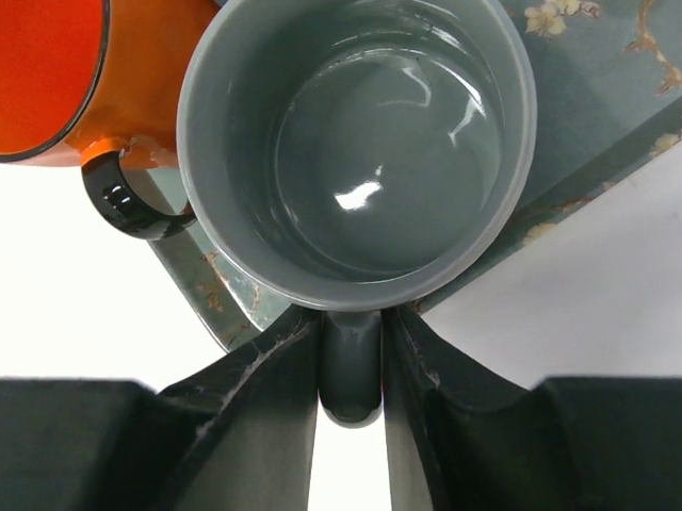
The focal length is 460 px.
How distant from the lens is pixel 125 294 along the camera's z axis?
247 mm

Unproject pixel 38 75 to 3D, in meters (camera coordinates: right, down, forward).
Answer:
(-0.120, -0.072, 0.186)

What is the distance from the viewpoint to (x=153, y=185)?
22.8cm

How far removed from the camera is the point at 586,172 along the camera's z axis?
17.4 centimetres

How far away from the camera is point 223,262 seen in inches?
8.85

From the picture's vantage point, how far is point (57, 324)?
10.31 inches

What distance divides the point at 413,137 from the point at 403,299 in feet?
0.174

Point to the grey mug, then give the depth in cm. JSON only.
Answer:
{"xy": [356, 149], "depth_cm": 14.0}

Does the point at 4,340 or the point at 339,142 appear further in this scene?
the point at 4,340

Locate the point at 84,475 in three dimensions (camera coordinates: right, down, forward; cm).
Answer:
(-1.6, 1.4, 3.0)

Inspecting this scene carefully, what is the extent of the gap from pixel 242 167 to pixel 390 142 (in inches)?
1.73

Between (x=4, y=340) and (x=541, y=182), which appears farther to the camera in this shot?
(x=4, y=340)

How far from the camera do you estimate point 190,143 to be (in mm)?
115

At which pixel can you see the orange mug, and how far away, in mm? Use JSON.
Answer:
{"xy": [17, 75], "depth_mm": 179}

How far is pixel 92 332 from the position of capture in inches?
10.05

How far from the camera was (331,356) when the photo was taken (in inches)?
4.62

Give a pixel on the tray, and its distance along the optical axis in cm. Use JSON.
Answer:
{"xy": [656, 75], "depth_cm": 16.6}

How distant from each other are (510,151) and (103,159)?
0.122 metres

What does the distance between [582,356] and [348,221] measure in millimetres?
119

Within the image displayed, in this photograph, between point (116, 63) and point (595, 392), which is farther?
point (116, 63)
